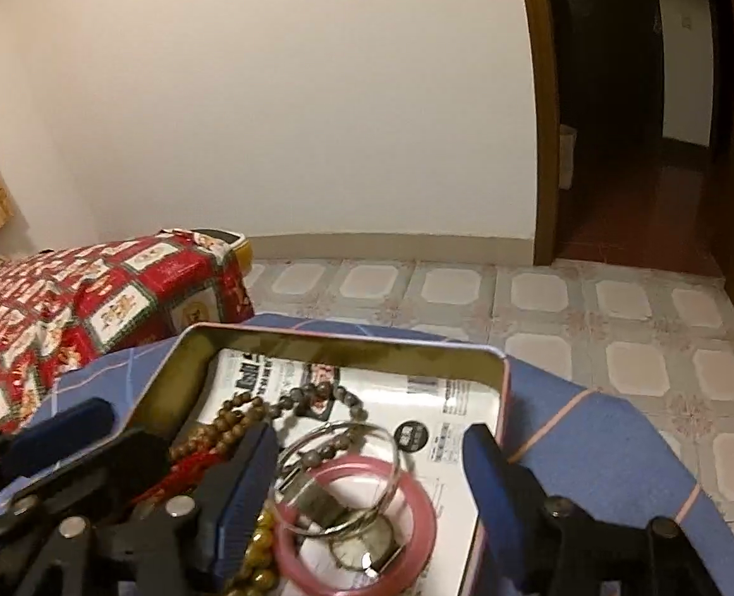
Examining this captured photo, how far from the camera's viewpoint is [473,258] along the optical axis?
4.406 feet

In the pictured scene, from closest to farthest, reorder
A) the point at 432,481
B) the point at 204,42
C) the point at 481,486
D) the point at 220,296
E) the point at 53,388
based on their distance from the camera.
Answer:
the point at 481,486 → the point at 432,481 → the point at 53,388 → the point at 220,296 → the point at 204,42

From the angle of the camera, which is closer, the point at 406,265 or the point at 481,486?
the point at 481,486

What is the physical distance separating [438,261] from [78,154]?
6.222ft

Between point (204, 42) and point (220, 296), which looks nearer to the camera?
point (220, 296)

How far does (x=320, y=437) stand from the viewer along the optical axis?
0.665 feet

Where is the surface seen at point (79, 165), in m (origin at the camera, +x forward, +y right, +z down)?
(1.577, -1.534, -0.755)

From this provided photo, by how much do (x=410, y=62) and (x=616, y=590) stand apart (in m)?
1.184

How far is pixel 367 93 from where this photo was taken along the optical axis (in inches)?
42.19

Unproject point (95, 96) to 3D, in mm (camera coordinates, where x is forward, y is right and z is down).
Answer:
(1273, -1228, -962)

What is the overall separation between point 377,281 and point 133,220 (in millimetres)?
1360

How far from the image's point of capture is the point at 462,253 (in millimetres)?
1345

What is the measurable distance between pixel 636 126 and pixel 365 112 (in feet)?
6.971

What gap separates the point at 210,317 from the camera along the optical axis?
0.491m

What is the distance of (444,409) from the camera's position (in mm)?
196

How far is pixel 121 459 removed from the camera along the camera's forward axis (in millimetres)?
81

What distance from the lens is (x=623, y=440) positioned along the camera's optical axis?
15.8cm

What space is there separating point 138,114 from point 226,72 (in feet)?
1.671

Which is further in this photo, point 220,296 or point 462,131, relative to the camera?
point 462,131

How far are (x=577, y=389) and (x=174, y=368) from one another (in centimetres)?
24.3

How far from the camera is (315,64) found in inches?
41.16

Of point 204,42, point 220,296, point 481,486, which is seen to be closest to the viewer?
point 481,486

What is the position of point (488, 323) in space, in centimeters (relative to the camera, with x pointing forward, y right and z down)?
(110.0, 35.7, 7.2)
